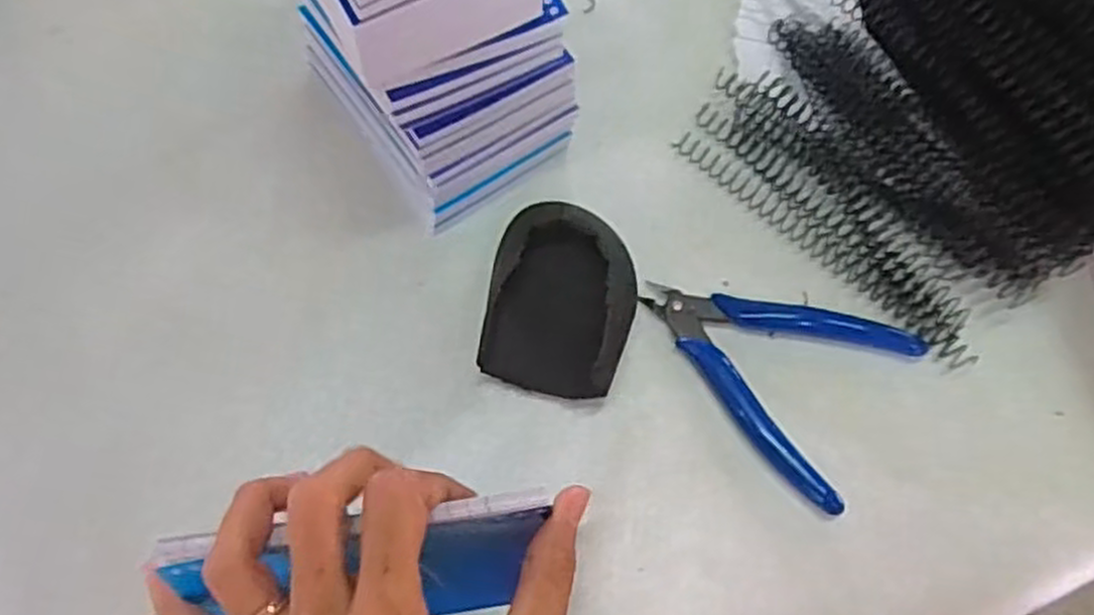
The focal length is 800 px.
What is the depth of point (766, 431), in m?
0.354
